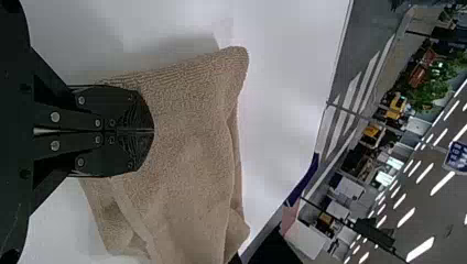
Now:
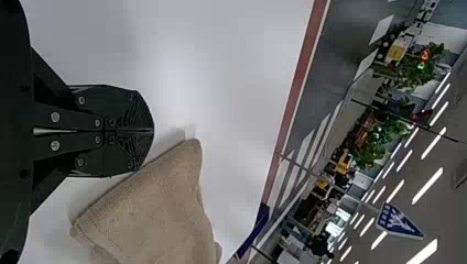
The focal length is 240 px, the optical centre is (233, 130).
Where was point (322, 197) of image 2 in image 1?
[371, 146]
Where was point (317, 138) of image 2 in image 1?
[365, 81]
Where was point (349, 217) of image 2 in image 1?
[402, 165]
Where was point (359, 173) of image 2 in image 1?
[414, 118]
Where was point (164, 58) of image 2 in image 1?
out of view
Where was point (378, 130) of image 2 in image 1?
[438, 65]
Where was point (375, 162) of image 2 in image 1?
[433, 103]
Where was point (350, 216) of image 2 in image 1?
[403, 164]
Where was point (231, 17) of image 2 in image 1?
out of view
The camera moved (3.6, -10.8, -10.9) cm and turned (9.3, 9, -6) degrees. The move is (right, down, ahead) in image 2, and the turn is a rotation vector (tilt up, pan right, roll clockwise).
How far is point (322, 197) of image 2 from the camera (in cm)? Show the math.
Same point in image 1: (371, 146)
Lens distortion: small
With the camera's turn undone = (371, 146) rotated by (-9.3, -9, 6) degrees = (323, 195)
Disparity in y = 195 - 197 = -2 px, too small to triangulate
Depth by eye ≈ 839.7 cm
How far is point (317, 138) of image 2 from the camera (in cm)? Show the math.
Same point in image 1: (365, 81)
Lens distortion: small
With the camera's turn undone = (365, 81) rotated by (-9.3, -9, 6) degrees = (320, 134)
Disparity in y = 134 - 138 = -4 px, too small to triangulate
Depth by eye ≈ 541.0 cm
